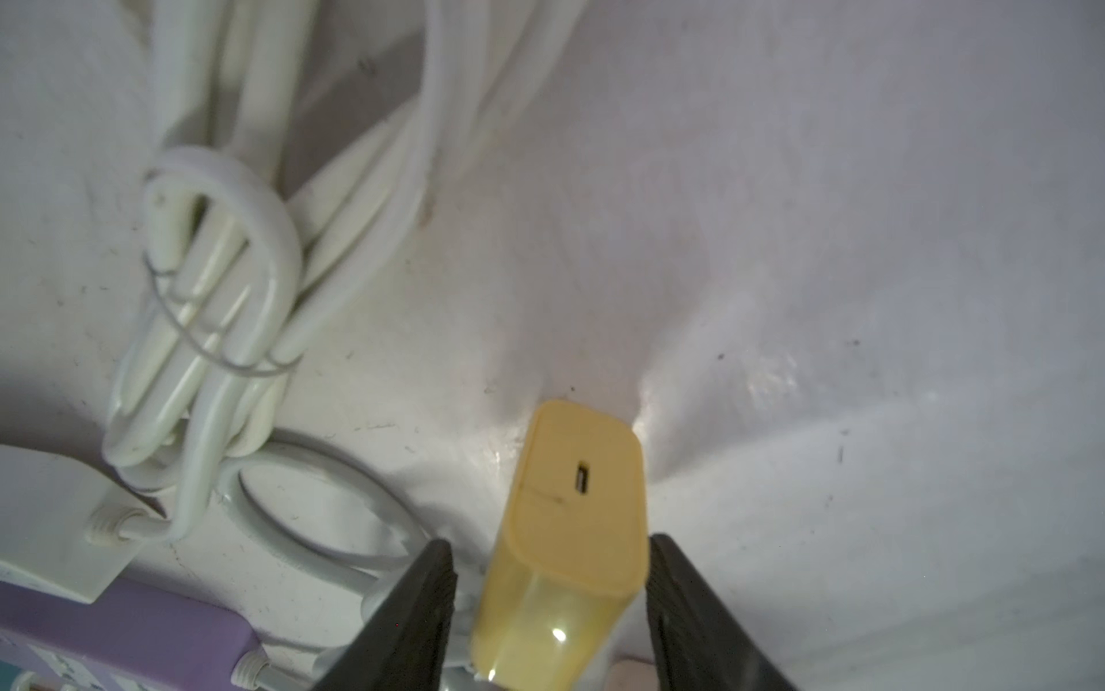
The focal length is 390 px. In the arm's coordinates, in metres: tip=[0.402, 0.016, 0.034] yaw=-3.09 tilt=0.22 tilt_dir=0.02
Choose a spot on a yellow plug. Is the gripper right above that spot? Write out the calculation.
Yellow plug: at (570, 559)
Spot straight below the gripper: (548, 561)
Offset right in the picture ≈ 0.007 m
Offset up in the picture ≈ 0.027 m
Picture right, in the arm's axes = (cos(yaw), sin(yaw)) = (cos(-3.09), sin(-3.09)) = (-0.999, -0.052)
Picture up, in the arm's axes = (-sin(yaw), cos(yaw)) = (0.052, -0.999)
Move = offset right · picture right + offset up · picture up = 0.007 · (-0.999, -0.052) + 0.027 · (0.052, -0.999) = (-0.006, -0.027) m
New position = tip + move = (0.402, 0.016) + (-0.006, -0.027) = (0.396, -0.011) m
Distance to move = √((-0.006)² + (-0.027)²) = 0.028 m
Lined up (within 0.02 m)? 0.028 ≥ 0.02, so no
